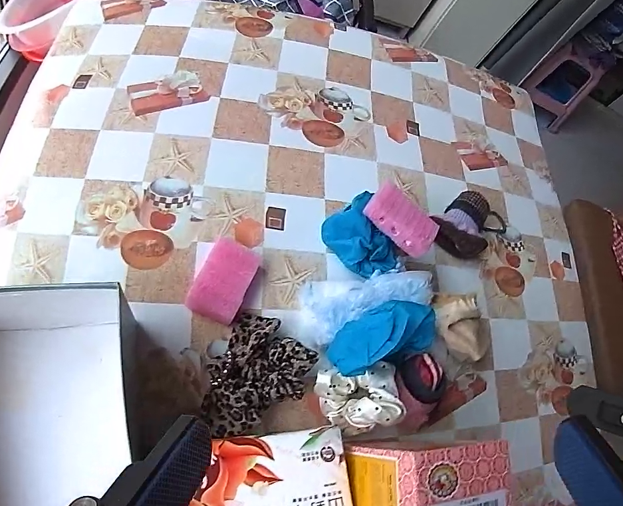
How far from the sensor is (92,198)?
37.2 cm

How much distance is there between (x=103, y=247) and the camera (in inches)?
14.10

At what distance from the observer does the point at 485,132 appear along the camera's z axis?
57.7 cm

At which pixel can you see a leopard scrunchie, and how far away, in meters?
(252, 372), 0.336 meters

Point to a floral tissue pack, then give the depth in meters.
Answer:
(266, 505), 0.250 meters

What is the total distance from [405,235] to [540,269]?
0.889 feet

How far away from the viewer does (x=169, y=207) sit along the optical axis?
392 mm

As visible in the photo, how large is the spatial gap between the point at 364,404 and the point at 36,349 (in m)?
0.295

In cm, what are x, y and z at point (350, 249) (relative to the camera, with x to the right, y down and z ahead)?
(3.7, -0.4, 38.6)

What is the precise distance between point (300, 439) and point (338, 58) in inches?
19.21

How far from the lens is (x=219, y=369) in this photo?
32.1 centimetres

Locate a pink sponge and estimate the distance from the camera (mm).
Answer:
(224, 280), 356 mm

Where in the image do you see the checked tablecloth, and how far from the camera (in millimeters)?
(233, 129), 448 millimeters

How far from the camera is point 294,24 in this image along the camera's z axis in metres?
0.530

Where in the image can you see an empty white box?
(26, 421)

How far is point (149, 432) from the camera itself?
0.306 m

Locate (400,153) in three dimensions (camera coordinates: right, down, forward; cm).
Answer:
(11.0, -12.8, 50.2)

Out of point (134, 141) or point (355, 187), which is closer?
point (134, 141)

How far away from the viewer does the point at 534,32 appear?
120.7 cm

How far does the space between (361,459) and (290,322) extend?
0.146 meters

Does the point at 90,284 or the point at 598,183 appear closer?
the point at 90,284
